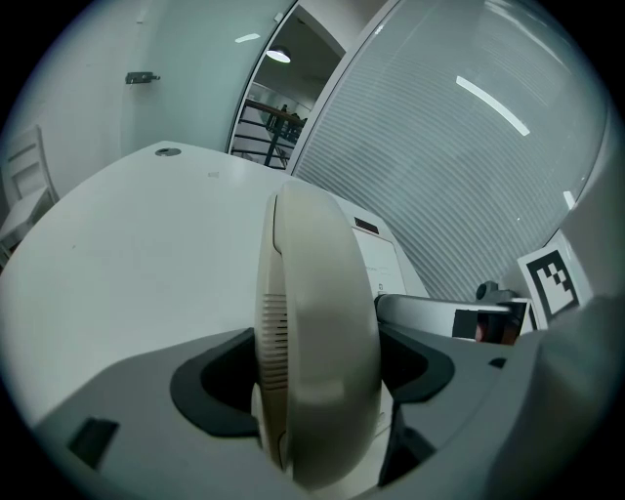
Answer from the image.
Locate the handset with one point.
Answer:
(x=317, y=322)
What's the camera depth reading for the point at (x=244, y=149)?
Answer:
The depth is 55 inches.
